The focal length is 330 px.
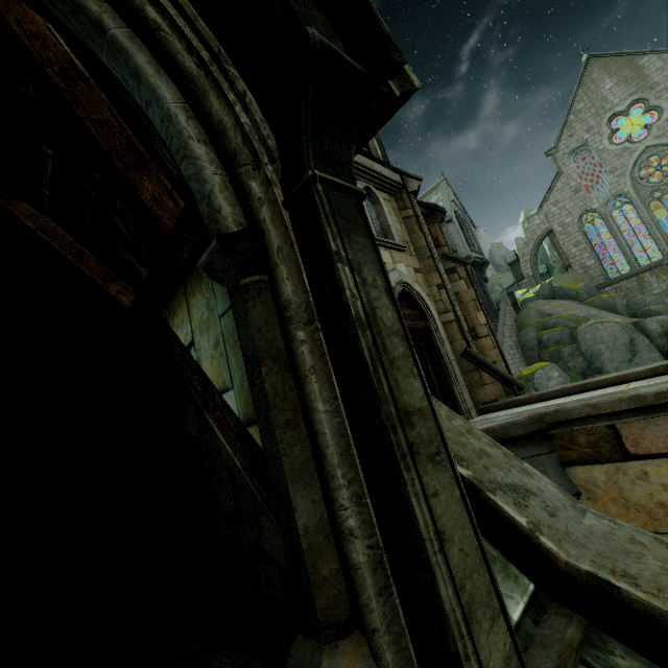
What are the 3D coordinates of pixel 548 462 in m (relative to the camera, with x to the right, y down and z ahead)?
(3.20, 1.92, 4.98)

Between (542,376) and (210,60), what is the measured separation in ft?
70.3

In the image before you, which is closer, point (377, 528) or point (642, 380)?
point (377, 528)

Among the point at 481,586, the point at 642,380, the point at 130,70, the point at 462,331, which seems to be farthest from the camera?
the point at 462,331

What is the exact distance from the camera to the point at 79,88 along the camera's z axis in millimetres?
2439

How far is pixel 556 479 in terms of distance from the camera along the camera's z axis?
4.91 m

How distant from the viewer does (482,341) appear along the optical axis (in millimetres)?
11508

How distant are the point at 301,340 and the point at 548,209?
40766 millimetres

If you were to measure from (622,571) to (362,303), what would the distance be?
4.76ft

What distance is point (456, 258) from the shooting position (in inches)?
480

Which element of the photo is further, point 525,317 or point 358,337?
point 525,317

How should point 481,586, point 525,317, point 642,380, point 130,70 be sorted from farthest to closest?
1. point 525,317
2. point 642,380
3. point 130,70
4. point 481,586

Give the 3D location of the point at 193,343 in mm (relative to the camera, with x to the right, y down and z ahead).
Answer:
(-946, 67, 2250)

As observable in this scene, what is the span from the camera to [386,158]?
37.4ft

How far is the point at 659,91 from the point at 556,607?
140 feet

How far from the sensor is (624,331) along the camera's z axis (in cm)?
1830

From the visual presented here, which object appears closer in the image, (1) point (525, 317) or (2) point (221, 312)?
(2) point (221, 312)

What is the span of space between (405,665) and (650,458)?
5037mm

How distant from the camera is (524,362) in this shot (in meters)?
25.5

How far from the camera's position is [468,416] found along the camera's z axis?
28.5ft

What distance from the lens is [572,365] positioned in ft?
65.5

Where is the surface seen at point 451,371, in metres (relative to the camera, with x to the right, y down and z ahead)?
(3.16, 1.00, 8.98)

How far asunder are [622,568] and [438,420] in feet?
3.16
